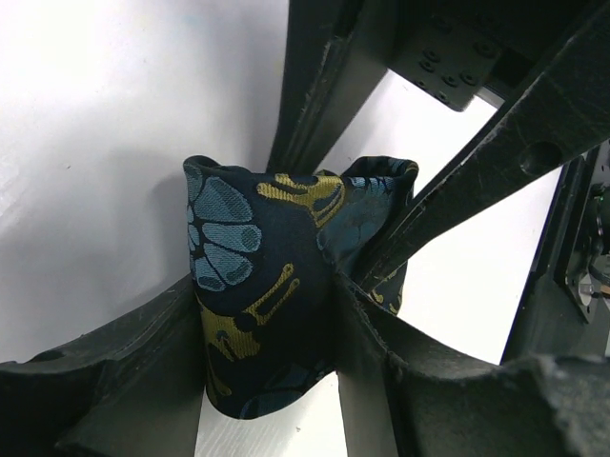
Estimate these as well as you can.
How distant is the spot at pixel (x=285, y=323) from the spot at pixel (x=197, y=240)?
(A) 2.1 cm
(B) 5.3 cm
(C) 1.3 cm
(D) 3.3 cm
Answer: (D) 3.3 cm
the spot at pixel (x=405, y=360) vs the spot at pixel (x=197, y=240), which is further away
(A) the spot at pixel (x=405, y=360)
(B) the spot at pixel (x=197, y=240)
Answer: (B) the spot at pixel (x=197, y=240)
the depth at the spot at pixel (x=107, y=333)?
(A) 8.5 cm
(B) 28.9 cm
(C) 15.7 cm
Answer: (A) 8.5 cm
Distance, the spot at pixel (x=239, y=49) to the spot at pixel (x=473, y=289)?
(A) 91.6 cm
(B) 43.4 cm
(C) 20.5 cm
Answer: (C) 20.5 cm
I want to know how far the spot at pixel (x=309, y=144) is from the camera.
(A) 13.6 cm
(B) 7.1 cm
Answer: (A) 13.6 cm
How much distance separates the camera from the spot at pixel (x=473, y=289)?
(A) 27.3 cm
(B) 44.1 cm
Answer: (A) 27.3 cm
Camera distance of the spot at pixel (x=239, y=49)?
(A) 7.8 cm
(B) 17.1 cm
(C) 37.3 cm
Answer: (B) 17.1 cm
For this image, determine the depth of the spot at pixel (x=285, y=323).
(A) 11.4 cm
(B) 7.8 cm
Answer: (A) 11.4 cm
